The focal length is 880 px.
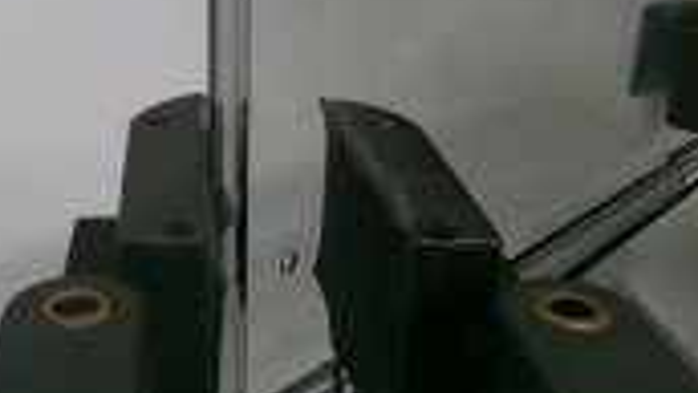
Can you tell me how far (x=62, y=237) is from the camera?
16.5cm

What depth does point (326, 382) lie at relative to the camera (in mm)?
103

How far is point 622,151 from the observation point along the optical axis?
20.8 centimetres

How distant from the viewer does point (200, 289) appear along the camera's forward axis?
79mm

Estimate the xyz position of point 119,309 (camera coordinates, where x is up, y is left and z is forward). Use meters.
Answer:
(-0.009, 0.019, 0.070)

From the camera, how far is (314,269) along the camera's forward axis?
104 mm

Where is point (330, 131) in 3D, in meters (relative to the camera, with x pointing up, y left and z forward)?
(0.007, 0.002, 0.102)

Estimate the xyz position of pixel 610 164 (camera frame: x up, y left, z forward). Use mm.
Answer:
(7, -55, 205)

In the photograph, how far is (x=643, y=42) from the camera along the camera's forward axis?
0.21 metres

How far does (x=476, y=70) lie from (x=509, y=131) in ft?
0.07

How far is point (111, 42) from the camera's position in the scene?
0.696ft

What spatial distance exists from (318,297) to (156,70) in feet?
0.42

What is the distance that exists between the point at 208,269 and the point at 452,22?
7.6 cm

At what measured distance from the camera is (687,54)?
21.5 cm

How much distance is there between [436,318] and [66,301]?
32mm

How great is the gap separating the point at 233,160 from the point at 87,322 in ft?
0.10

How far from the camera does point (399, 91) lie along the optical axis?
12.7 cm

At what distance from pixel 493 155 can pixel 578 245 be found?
29mm
